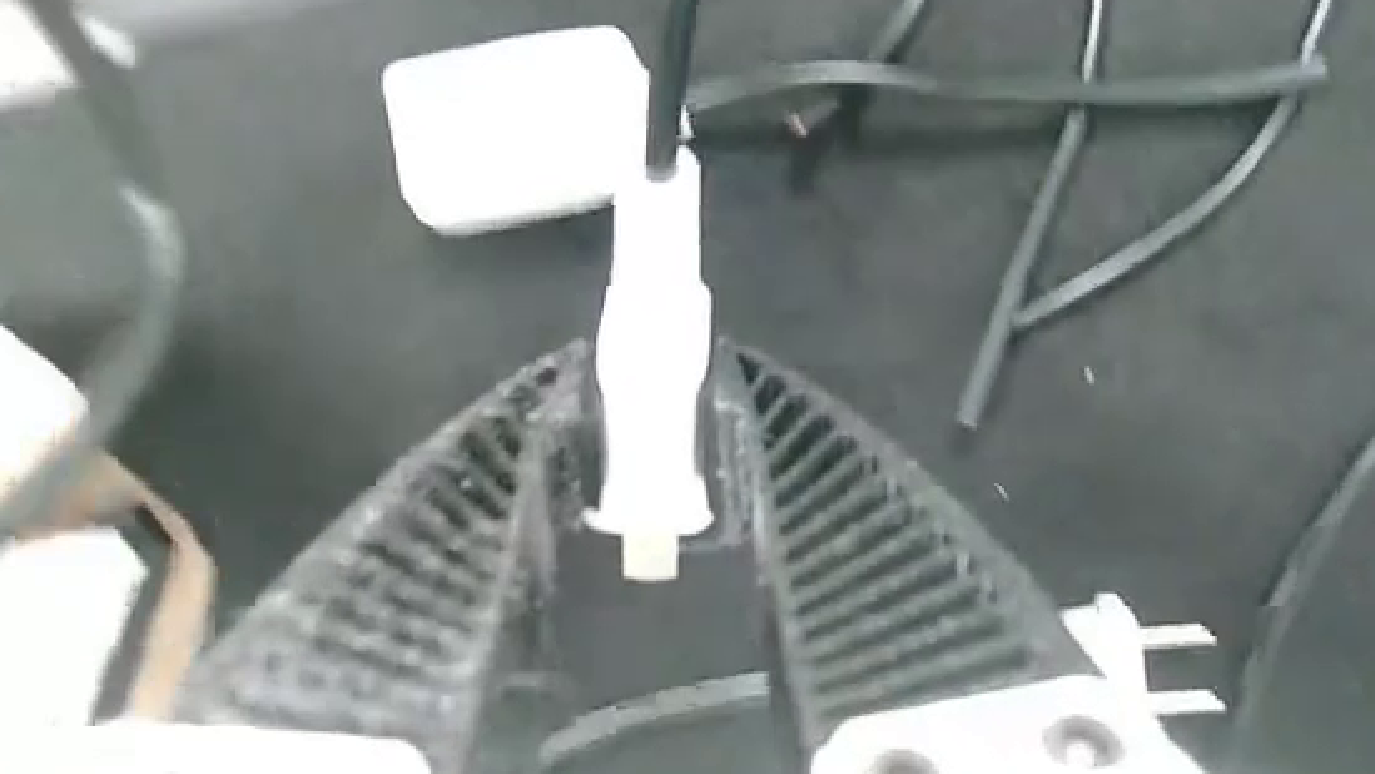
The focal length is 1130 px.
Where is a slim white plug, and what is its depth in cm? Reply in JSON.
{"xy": [657, 319], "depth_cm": 13.0}
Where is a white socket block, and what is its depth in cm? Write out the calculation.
Pixel: (517, 123)
Opposite edges: (507, 39), (538, 219)
Span in pixels = √((538 − 507)² + (219 − 39)²) = 183 px
True span ≈ 3.6 cm
Distance = focal length × true span / span in pixels = 1130 × 3.6 / 183 = 22.2 cm
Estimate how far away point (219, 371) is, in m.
0.24
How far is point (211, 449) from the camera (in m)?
0.23
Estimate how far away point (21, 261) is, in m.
0.24
